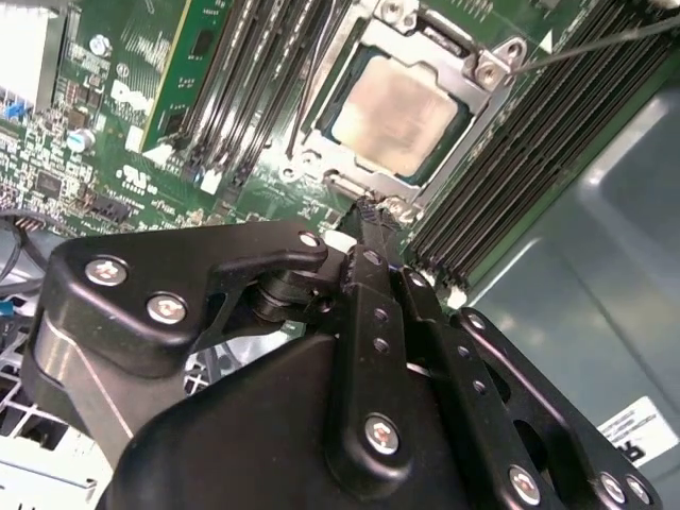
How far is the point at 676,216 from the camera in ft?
0.49

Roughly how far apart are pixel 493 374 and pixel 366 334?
44 millimetres

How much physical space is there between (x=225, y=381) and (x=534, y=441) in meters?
0.07

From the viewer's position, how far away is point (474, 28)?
165 millimetres

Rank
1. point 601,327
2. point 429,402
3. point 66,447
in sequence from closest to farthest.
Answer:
point 429,402
point 601,327
point 66,447

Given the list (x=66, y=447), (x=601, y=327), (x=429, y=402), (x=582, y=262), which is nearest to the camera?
(x=429, y=402)

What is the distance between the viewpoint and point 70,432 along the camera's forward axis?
216mm

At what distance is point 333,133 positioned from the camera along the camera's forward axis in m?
0.18

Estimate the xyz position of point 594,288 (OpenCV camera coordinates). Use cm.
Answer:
(10.1, 1.4, 16.5)

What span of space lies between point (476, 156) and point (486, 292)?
7.5cm

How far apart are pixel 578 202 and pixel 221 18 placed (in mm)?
171

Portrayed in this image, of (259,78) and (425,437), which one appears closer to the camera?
(425,437)

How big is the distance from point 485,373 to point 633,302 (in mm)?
91

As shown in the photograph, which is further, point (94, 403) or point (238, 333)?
point (238, 333)

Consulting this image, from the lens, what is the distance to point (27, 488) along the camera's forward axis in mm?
213

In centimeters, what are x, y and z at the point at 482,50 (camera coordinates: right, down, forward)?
(5.8, -8.1, 16.6)

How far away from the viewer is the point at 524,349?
0.606 ft

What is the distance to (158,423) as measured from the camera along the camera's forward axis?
0.182 feet

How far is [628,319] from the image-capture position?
146 mm

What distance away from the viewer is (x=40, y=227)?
0.732 ft

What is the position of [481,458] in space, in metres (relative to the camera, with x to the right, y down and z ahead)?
(0.023, 0.033, 0.068)

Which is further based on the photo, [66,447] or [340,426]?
[66,447]

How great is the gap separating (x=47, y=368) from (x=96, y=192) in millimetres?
166
